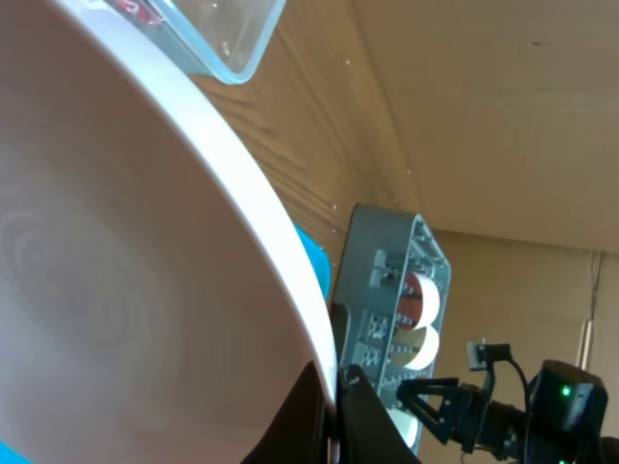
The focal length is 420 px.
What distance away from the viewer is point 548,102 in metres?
0.629

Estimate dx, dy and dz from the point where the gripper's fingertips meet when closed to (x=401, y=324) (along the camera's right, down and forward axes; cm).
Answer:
(17.2, 14.2, 69.7)

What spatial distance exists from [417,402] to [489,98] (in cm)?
48.3

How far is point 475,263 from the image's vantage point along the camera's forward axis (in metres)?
1.205

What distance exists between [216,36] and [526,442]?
511 millimetres

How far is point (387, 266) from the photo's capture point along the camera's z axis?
0.645 meters

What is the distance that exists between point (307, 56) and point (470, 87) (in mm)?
305

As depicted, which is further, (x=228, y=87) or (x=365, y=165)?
(x=365, y=165)

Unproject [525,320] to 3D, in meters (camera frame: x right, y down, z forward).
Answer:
(0.591, 0.242, 1.107)

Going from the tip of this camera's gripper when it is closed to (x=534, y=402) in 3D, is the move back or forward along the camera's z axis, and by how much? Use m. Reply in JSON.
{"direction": "forward", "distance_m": 0.371}

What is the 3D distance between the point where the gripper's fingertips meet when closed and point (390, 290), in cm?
55.4

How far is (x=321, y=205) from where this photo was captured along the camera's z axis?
1.907 ft

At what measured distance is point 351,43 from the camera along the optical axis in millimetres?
589

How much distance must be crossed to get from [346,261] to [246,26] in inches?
18.20

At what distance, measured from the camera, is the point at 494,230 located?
1145mm

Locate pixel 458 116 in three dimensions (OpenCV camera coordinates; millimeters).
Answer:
(266, -206, 731)

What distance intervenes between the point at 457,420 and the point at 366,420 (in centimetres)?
48.1

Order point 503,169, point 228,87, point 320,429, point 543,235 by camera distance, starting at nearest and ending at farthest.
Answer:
1. point 320,429
2. point 228,87
3. point 503,169
4. point 543,235

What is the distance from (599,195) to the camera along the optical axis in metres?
0.826

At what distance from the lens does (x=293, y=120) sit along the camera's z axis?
48.4 centimetres

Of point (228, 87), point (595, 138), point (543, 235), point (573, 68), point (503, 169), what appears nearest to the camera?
point (228, 87)

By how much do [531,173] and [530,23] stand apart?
387 millimetres

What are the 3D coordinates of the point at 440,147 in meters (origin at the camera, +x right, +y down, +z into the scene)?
(0.268, -0.173, 0.842)

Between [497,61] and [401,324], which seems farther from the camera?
[401,324]

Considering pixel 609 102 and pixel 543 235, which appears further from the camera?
pixel 543 235

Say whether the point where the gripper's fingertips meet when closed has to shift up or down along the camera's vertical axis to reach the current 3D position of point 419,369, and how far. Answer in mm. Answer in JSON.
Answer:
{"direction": "down", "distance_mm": 263}

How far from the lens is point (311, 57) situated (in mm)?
498
